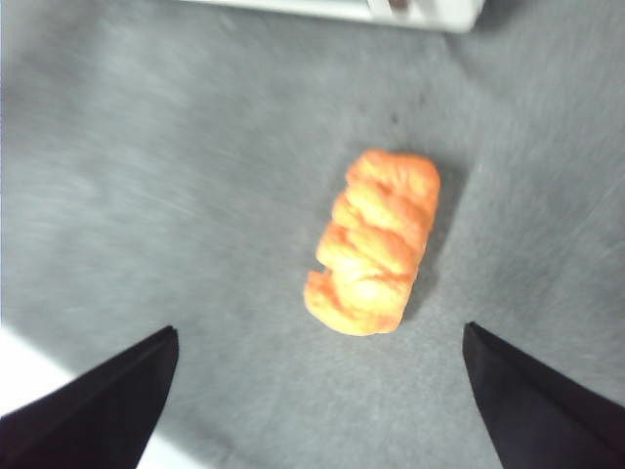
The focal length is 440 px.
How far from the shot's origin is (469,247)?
26.2 centimetres

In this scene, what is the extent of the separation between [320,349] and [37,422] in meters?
0.212

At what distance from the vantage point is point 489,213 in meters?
0.262

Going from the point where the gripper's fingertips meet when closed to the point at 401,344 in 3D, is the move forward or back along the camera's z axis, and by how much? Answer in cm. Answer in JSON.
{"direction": "forward", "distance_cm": 13.9}

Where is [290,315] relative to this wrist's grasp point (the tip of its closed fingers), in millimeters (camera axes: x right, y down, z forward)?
(-21, 24, 166)

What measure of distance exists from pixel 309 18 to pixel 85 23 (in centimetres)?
23.5

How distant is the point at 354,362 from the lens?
0.882 feet

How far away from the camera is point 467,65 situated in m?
0.287

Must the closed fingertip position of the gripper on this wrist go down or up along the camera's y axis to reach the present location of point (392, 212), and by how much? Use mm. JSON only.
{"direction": "up", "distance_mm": 41}

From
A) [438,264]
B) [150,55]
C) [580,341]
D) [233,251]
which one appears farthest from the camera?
[150,55]

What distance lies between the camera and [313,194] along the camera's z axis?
30.3 cm

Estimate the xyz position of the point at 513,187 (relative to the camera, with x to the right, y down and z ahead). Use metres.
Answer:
(0.114, -0.027, 0.261)

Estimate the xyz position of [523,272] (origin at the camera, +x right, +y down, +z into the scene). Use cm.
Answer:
(11.4, 2.2, 24.9)

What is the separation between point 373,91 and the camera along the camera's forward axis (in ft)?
1.002

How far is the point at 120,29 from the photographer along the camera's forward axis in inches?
15.91

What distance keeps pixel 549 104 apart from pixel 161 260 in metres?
0.282

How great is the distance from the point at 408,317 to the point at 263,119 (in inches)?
7.03

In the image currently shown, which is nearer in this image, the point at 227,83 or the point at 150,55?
the point at 227,83

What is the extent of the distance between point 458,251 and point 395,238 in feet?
0.152

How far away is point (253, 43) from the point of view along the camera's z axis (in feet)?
1.148

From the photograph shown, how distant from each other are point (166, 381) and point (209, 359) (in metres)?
0.196

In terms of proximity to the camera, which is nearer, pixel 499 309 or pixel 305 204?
pixel 499 309

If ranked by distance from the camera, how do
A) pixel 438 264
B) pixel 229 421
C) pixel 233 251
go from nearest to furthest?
pixel 438 264, pixel 229 421, pixel 233 251

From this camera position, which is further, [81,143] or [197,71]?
[81,143]

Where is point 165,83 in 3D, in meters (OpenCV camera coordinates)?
(-0.130, -0.126, 0.371)

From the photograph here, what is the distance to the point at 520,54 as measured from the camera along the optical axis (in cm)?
27.6

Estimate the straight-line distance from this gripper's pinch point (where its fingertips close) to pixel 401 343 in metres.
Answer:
0.151
